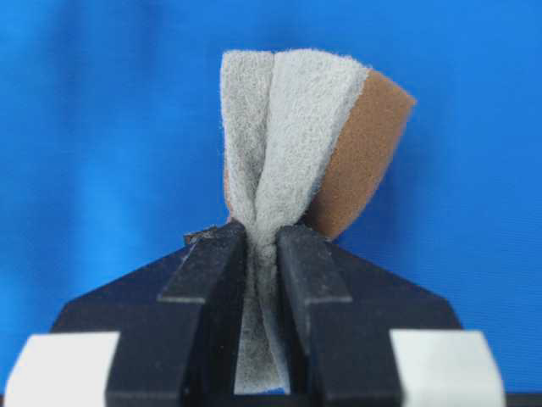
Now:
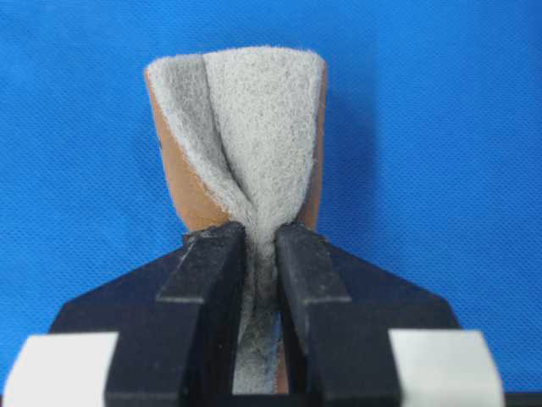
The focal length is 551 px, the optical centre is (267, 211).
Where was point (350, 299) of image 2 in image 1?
on the gripper
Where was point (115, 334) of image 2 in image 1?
on the gripper
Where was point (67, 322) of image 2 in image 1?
on the gripper
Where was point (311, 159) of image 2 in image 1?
moved
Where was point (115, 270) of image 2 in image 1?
hidden
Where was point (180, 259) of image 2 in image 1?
on the gripper
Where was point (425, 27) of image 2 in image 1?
out of view
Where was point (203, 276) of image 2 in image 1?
on the gripper
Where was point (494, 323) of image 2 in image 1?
out of view
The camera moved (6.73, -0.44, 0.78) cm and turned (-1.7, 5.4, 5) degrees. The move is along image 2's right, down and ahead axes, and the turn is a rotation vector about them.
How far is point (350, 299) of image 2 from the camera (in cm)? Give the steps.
Match in image 1: it moves with the camera, so can't triangulate
Estimated depth ≈ 8.3 cm
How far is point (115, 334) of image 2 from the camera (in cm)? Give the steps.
Match in image 1: it moves with the camera, so can't triangulate
Estimated depth ≈ 7.3 cm
